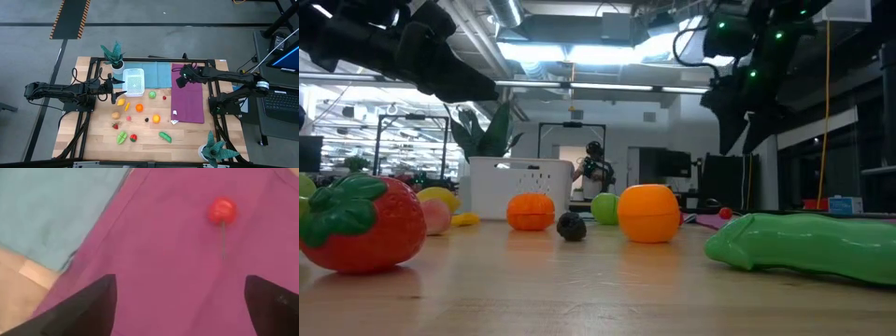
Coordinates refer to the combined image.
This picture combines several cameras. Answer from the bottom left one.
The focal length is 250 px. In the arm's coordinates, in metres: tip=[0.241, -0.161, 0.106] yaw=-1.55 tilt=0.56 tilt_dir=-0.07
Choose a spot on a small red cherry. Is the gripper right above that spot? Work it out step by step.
Small red cherry: pixel (223, 209)
Going straight down, the gripper lands at: (167, 291)
Error right in the picture ≈ 0.048 m
Error up in the picture ≈ 0.071 m
Picture right, in the arm's axes = (cos(yaw), sin(yaw)) = (cos(-1.55), sin(-1.55)) = (0.021, -1.000)
Picture up, in the arm's axes = (-sin(yaw), cos(yaw)) = (1.000, 0.021)
Move = error right · picture right + error up · picture up = 0.048 · (0.021, -1.000) + 0.071 · (1.000, 0.021) = (0.072, -0.047) m
Goal = tip + move = (0.241, -0.161) + (0.072, -0.047) = (0.313, -0.208) m
Length of the move = √(0.072² + (-0.047)²) = 0.086 m
Lined up (within 0.02 m)? 0.086 ≥ 0.02, so no
